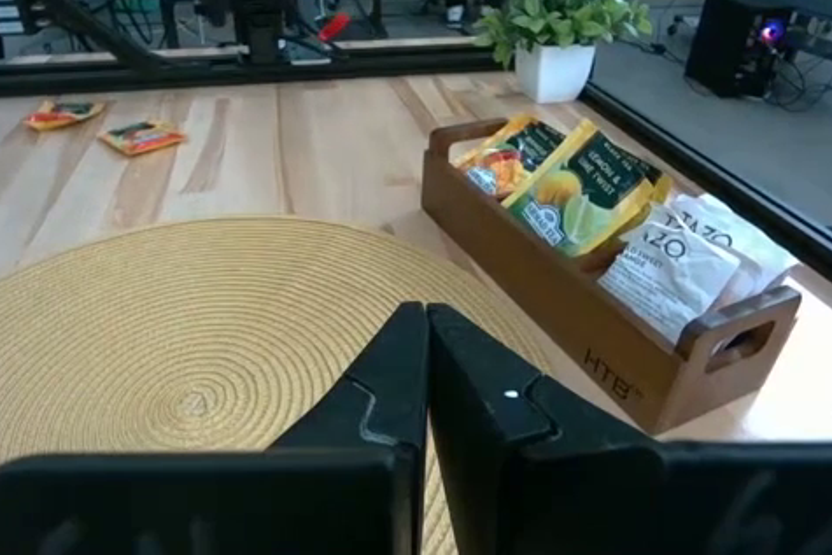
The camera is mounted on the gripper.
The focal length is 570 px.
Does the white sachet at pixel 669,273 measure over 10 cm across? Nope.
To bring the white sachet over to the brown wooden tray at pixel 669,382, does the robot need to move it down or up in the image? Down.
